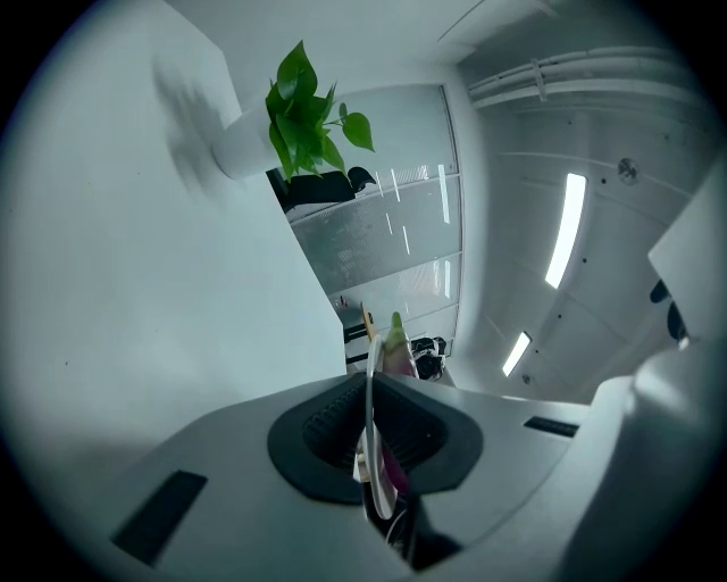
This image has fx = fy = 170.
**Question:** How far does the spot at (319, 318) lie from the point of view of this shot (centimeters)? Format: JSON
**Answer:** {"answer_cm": 42}

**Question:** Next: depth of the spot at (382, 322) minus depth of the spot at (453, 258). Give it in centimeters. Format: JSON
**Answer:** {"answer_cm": 45}

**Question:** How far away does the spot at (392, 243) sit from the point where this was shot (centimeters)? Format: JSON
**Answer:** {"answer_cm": 215}

